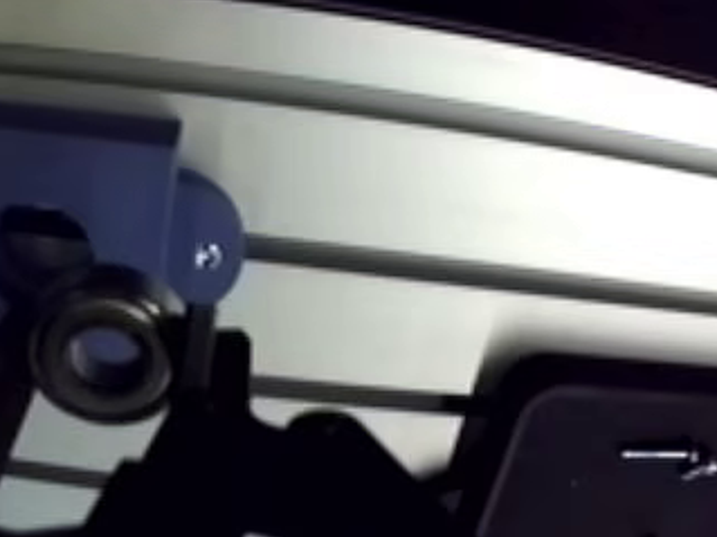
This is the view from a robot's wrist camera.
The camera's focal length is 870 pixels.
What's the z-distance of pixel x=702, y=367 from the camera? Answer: 30.2 centimeters from the camera.
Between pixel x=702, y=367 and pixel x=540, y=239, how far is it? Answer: 8.9 centimeters
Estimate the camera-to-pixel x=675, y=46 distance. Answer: Roughly 25.4 centimeters.
